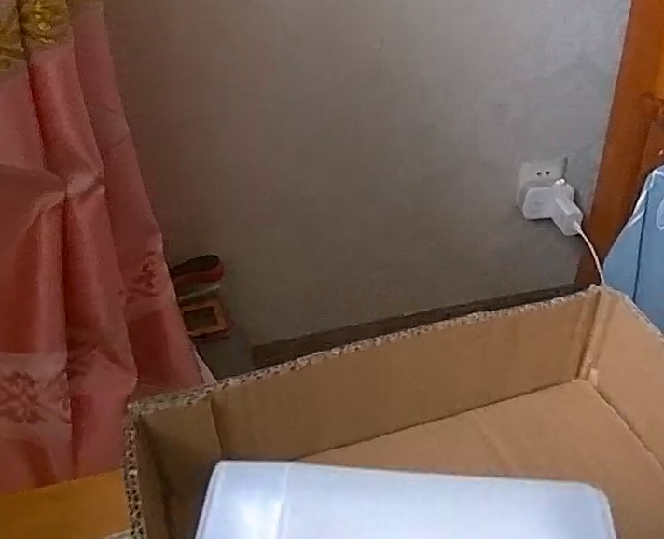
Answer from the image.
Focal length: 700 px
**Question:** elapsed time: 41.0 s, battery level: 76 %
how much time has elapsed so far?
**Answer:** 41.0 s have elapsed.

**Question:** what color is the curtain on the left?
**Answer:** the curtain is pink.

**Question:** Estimate depth: the cardboard box @ [569, 360]. [centimetres] Roughly is fine. Say it as you would aloud.
**Answer:** Thirty-six centimetres

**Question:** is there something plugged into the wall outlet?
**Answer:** yes, a white plug is in the outlet.

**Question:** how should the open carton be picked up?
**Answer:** grip a side wall gently, don't crush it

